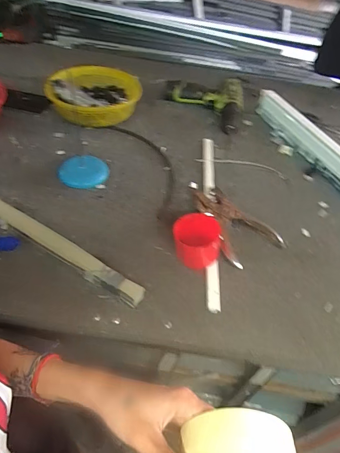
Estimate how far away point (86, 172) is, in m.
0.59
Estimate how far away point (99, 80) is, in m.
0.68
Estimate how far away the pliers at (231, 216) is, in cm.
55.4
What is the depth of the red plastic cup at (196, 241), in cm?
48.7
